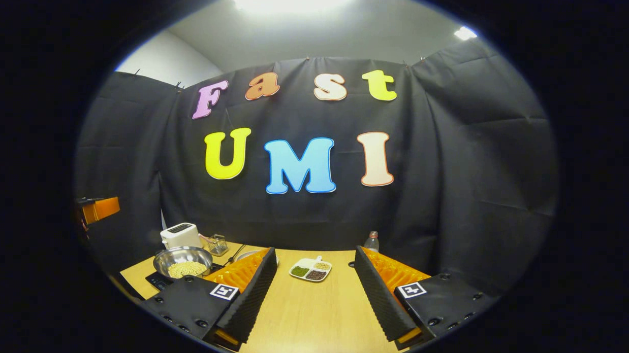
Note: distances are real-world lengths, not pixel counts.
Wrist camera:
Tell me how far it is between the spot at pixel (259, 236) and the spot at pixel (206, 209). Tell me briefly. -> I'd say 37.7 cm.
What depth would a depth sensor at the camera report for the spot at pixel (206, 209)? Tell me briefly. -> Roughly 79.4 cm.
Guess how far the spot at pixel (259, 236) is from the lens. Tell me briefly. -> Estimated at 81.3 cm.
The spot at pixel (415, 121) is how far from the camera? Tell me briefly. -> About 72.9 cm from the camera.
